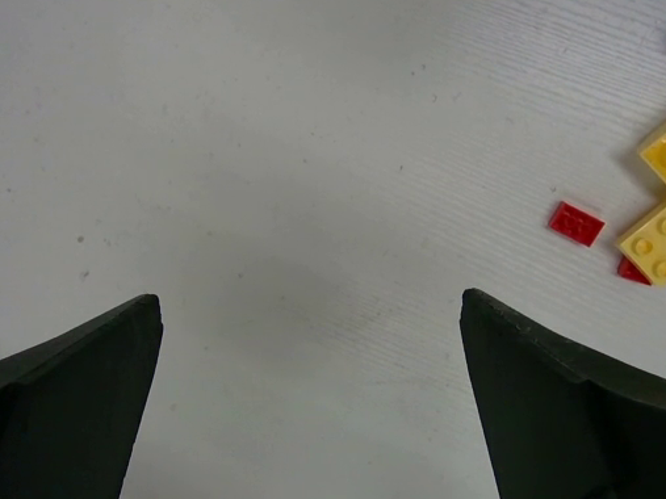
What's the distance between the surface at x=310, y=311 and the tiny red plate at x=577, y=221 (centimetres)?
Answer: 17.1 centimeters
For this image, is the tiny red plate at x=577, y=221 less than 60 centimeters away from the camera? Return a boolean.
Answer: true
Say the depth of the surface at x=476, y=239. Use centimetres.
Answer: 30.8 centimeters
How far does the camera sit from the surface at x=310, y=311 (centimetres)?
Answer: 34.6 centimeters
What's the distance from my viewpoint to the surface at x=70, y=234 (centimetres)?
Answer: 38.2 centimeters
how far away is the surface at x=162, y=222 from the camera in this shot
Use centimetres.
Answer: 35.9 centimeters
